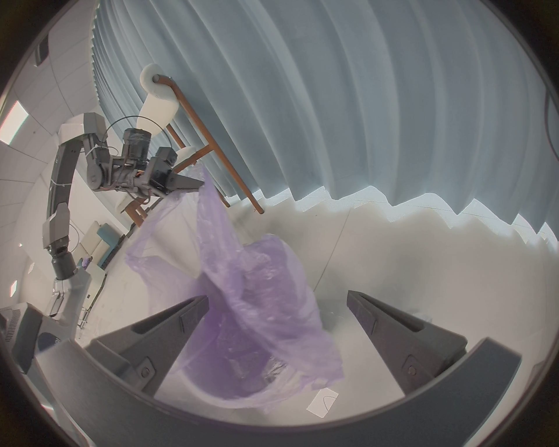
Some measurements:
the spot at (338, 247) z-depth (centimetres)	44.4
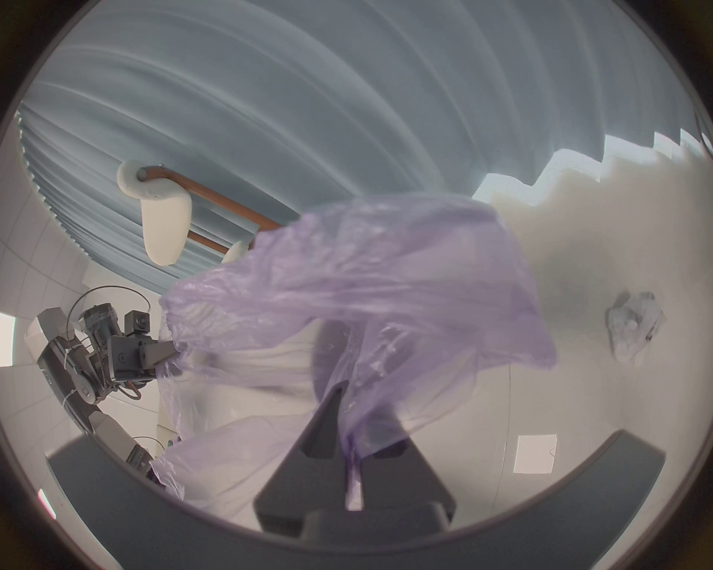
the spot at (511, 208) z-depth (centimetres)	39.1
